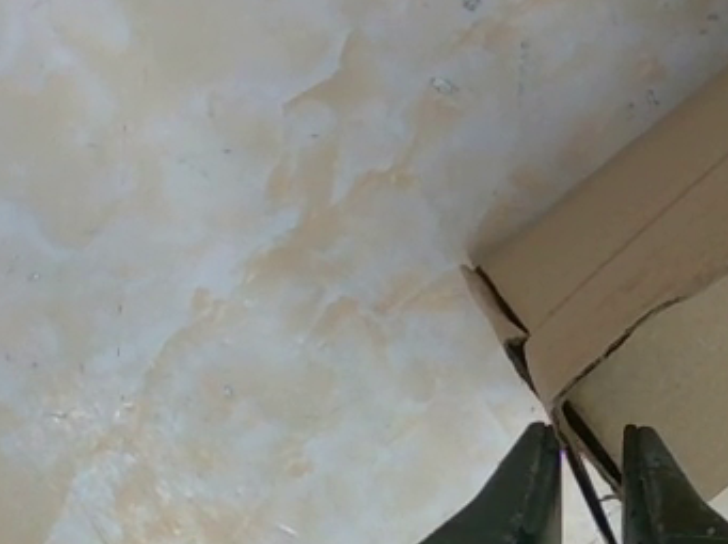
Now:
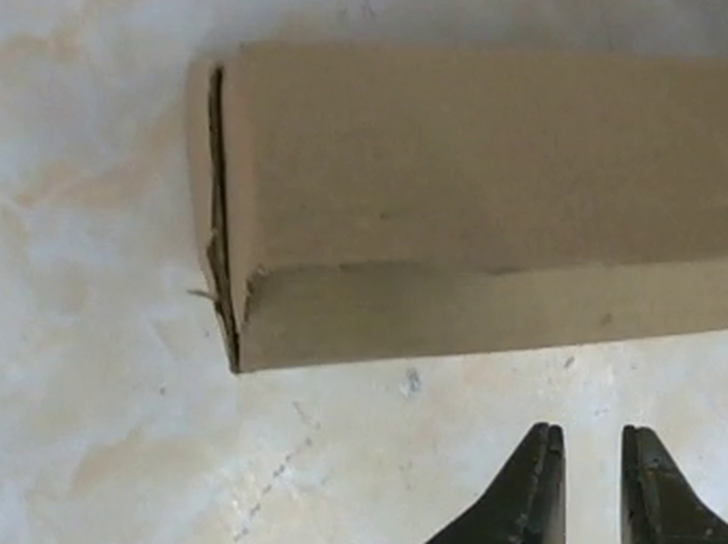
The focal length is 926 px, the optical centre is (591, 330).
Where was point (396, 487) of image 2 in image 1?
hidden
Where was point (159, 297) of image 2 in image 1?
[491, 381]
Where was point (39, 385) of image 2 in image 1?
[402, 463]
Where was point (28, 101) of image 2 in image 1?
[377, 226]
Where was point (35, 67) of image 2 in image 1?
[380, 197]
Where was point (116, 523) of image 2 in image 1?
out of view
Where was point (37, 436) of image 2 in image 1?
[404, 506]
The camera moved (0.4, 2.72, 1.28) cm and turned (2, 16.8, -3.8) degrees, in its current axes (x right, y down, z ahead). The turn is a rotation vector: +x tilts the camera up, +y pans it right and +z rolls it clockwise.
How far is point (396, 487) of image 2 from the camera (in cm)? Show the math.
Match in image 1: hidden, so can't triangulate
Depth by eye ≈ 26.5 cm
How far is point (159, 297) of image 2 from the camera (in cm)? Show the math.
Match in image 1: (491, 381)
Lens distortion: small
With the camera's turn undone = (491, 381) rotated by (-2, -16.8, 3.8) degrees = (193, 402)
Shift in y = 402 − 297 = 105 px
Pixels from centre = 402 − 330 = 72 px
Depth = (focal length × move down − pixels from centre × move ahead) ÷ shift = (926 × 2.72 − 72 × 1.28) ÷ 105 = (2518.72 − 92.16) ÷ 105 = 2426.56 ÷ 105 = 23.1 cm
